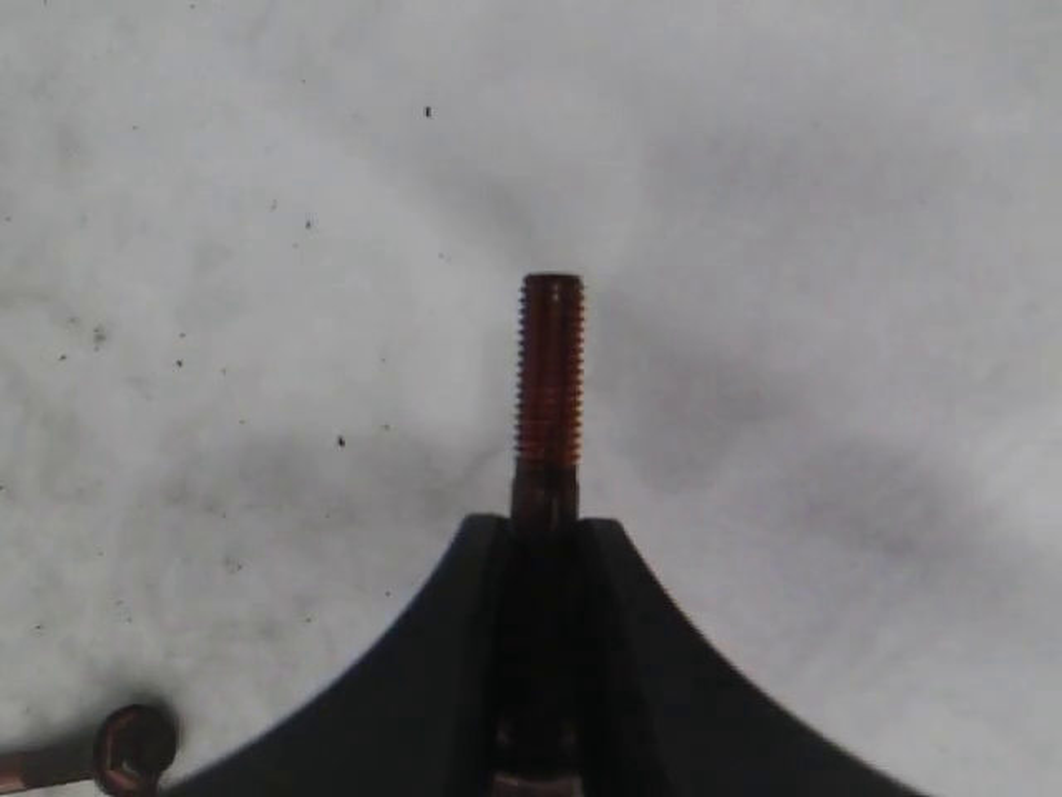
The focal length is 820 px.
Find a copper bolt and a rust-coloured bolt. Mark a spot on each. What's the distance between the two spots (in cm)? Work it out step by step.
Copper bolt: at (551, 311), depth ≈ 10.9 cm
Rust-coloured bolt: at (130, 751), depth ≈ 19.1 cm
Difference across the image ≈ 13.6 cm
Depth difference = 19.1 − 10.9 = 8.2 cm
Straight-line distance = √(difference across the image² + depth difference²) = √(13.6² + 8.2²) = 15.9 cm
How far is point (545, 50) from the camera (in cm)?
14.6
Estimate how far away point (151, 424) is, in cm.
18.8
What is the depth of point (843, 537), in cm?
14.5
